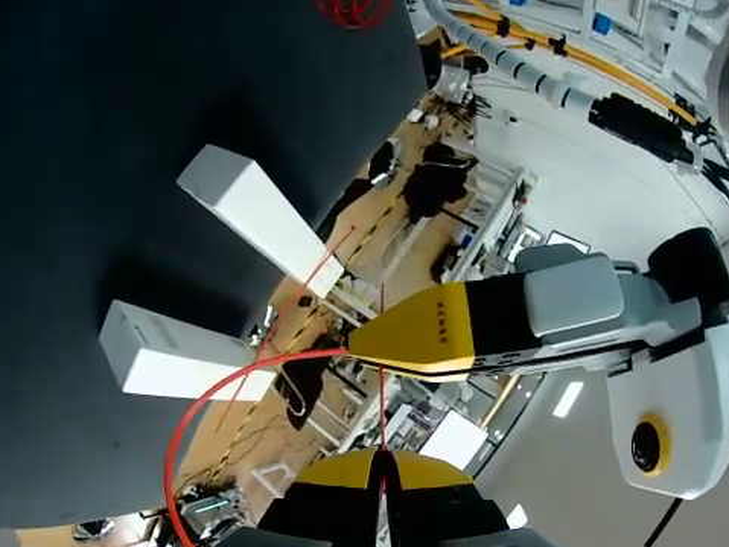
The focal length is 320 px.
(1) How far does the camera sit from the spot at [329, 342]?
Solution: roughly 263.8 centimetres
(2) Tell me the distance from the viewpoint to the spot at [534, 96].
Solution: roughly 201.3 centimetres
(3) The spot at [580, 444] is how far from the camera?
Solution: roughly 247.6 centimetres
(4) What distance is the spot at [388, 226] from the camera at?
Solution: roughly 250.4 centimetres
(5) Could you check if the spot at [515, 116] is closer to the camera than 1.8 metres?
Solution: no
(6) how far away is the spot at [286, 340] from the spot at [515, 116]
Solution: roughly 261.7 centimetres
